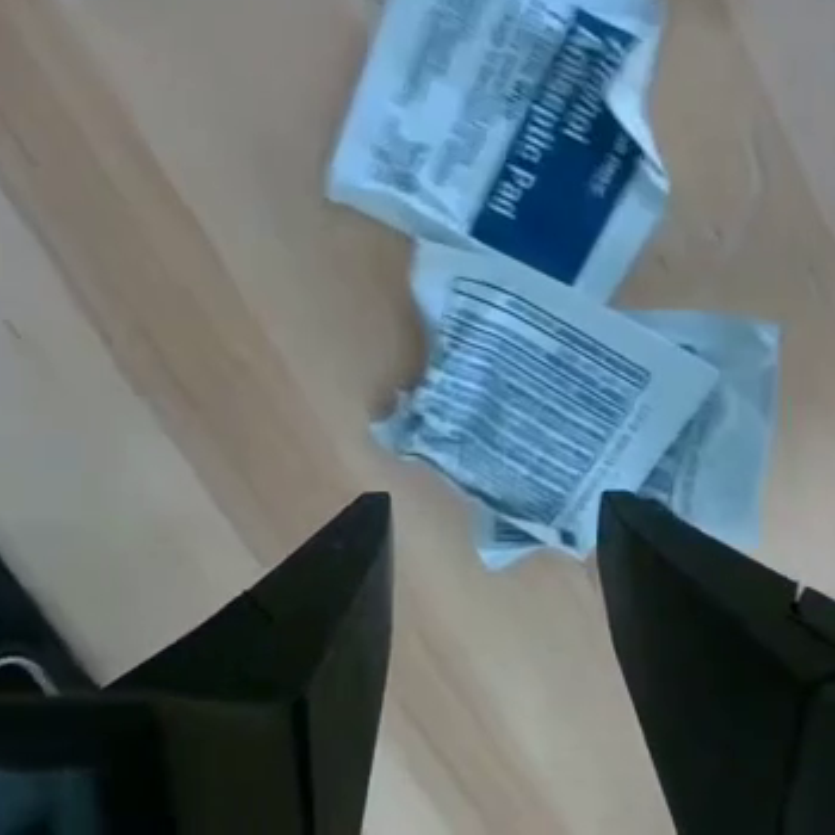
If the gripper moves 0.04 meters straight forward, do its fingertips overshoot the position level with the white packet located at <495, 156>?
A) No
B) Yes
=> B
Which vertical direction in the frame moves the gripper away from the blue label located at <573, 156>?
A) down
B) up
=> A
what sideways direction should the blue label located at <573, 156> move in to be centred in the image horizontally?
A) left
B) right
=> A
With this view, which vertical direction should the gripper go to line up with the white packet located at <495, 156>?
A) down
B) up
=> B
